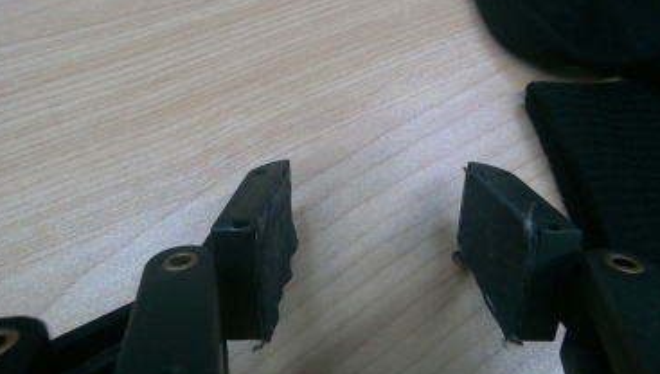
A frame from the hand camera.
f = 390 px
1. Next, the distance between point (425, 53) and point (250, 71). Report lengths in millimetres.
61
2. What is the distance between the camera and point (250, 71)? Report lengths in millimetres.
133
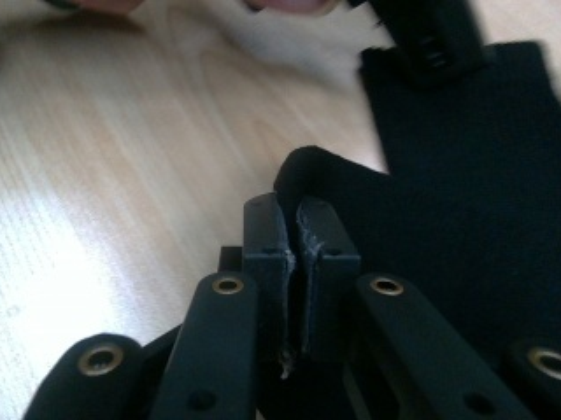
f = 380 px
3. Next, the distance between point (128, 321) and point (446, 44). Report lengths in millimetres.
133
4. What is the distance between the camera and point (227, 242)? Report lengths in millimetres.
119
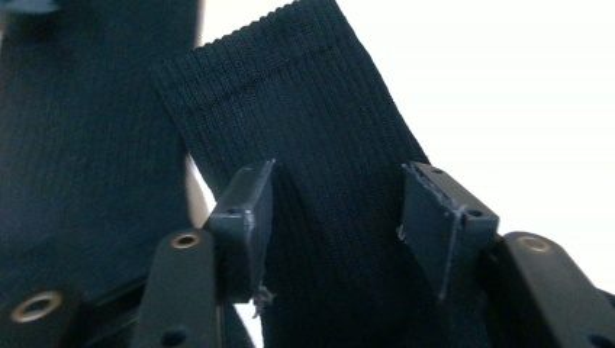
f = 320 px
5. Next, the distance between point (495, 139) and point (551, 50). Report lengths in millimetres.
44
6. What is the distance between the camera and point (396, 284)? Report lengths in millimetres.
94
